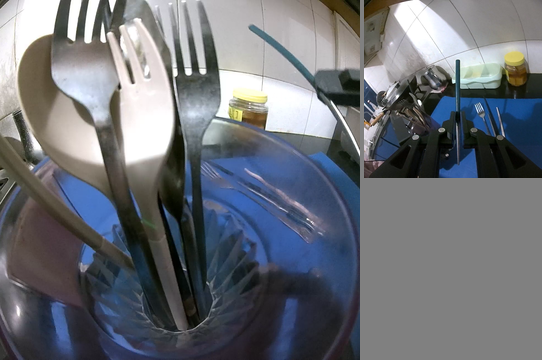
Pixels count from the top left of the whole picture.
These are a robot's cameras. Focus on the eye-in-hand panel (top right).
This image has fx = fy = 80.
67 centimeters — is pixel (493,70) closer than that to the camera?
yes
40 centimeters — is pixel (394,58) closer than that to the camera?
no
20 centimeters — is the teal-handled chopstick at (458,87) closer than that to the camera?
yes
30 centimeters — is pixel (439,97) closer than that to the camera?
no
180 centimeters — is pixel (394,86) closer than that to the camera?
yes
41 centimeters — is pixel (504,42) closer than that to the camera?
yes
